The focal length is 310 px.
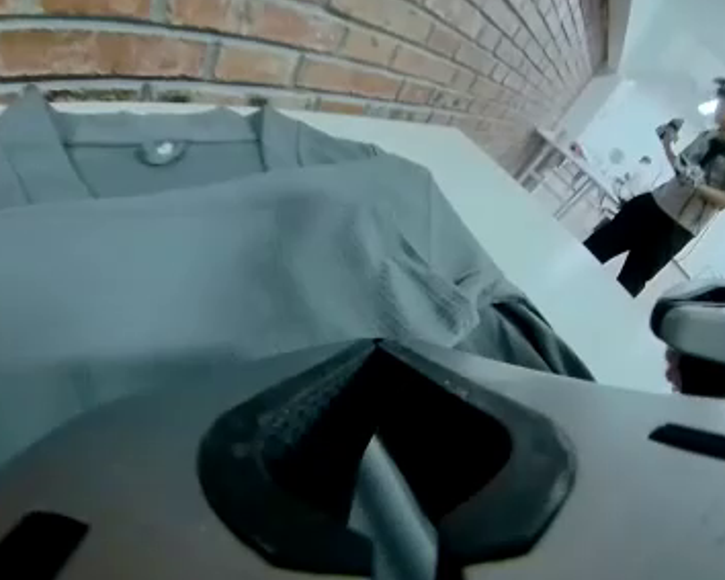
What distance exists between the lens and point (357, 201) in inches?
9.73

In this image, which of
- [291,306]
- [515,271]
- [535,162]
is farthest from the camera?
[535,162]

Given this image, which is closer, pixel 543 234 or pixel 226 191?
pixel 226 191

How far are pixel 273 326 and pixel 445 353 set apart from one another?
0.10 metres

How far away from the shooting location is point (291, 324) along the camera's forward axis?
0.17 meters

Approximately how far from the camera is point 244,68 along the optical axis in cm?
28.9

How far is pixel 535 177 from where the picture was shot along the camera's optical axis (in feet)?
5.95

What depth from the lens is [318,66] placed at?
13.71 inches

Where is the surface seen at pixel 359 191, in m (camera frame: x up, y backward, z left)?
(0.084, -0.256, 0.003)

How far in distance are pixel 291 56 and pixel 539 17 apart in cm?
77.7

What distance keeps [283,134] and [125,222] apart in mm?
167

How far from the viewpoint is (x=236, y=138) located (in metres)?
0.24

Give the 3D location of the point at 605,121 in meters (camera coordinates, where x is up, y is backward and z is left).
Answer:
(1.214, -1.826, -1.989)

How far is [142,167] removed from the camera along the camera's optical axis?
0.18 metres

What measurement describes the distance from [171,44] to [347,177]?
23.2 cm

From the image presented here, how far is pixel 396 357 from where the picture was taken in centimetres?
10.4

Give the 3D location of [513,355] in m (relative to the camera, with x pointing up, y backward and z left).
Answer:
(-0.052, -0.222, -0.109)

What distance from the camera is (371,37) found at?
1.155 ft

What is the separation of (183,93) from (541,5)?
894 mm

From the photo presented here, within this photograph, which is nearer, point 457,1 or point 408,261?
point 408,261

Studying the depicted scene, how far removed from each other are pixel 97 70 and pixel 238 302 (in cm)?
27.6

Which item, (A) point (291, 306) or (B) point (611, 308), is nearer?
(A) point (291, 306)

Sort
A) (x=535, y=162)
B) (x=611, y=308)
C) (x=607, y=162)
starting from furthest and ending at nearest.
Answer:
(x=607, y=162) → (x=535, y=162) → (x=611, y=308)
